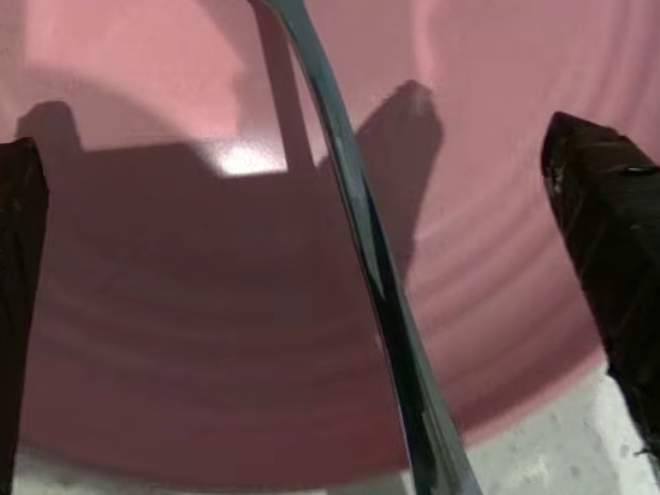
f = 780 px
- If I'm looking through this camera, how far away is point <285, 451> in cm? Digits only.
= 15
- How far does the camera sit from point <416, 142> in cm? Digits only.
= 17
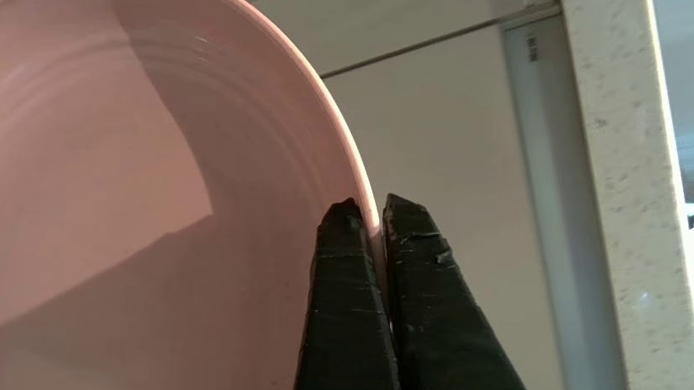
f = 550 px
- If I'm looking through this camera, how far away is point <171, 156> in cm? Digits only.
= 18
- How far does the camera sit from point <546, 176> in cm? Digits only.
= 32
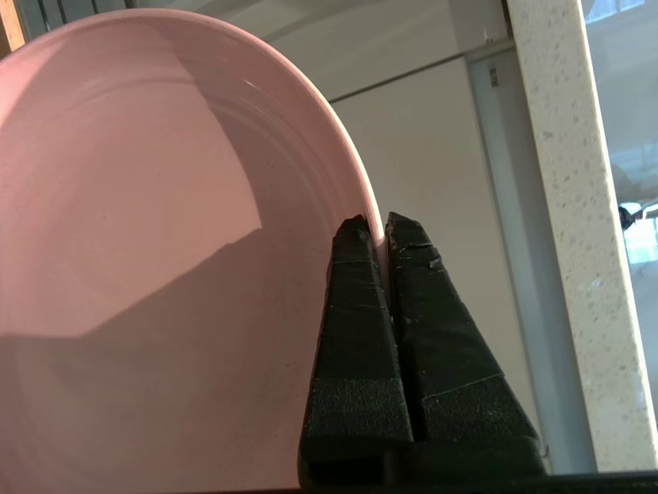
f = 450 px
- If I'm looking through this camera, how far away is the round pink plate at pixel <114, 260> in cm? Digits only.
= 19
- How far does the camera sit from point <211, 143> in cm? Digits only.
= 18
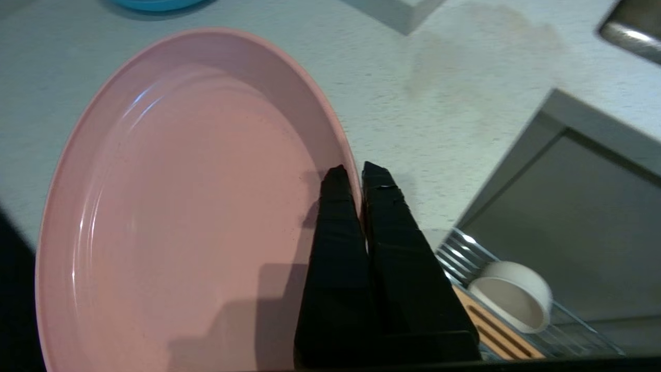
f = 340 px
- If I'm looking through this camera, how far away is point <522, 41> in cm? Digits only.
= 39
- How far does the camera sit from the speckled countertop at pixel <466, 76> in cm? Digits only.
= 37
